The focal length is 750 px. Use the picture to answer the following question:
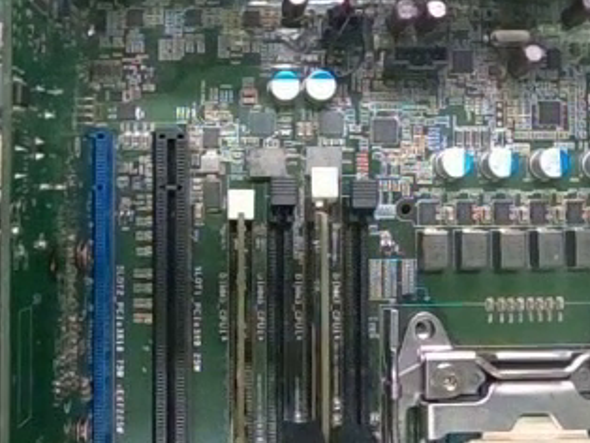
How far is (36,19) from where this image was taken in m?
0.139

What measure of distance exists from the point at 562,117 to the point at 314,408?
0.105m

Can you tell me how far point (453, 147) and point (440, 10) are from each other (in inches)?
1.46

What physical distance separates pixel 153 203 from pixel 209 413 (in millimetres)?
58

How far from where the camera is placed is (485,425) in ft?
0.655

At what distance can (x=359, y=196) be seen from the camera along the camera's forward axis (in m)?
0.183

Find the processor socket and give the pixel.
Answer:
[536,434]

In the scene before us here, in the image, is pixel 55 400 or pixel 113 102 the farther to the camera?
pixel 113 102

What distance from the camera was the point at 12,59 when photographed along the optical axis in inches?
5.03

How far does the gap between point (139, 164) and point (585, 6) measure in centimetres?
12.6

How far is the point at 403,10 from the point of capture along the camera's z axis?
0.192m

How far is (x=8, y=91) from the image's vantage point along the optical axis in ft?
0.417

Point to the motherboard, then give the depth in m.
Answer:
[153, 66], 0.200 m

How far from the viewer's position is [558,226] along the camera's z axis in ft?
0.677

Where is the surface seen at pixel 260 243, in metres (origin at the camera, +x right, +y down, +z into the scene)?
(-0.009, 0.006, 0.199)

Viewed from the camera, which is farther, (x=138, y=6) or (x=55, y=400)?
(x=138, y=6)

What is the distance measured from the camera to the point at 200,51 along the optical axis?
0.657ft

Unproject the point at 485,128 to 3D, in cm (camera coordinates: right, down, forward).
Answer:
(5.2, -2.6, 20.5)
